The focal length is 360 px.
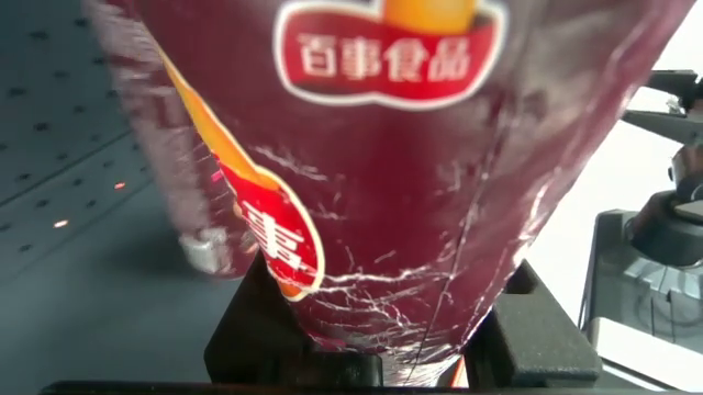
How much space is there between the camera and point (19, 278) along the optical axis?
257mm

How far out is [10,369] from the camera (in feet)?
0.735

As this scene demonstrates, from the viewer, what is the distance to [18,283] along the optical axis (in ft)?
0.834

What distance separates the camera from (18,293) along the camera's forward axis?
0.250 m

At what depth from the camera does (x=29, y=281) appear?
0.843ft
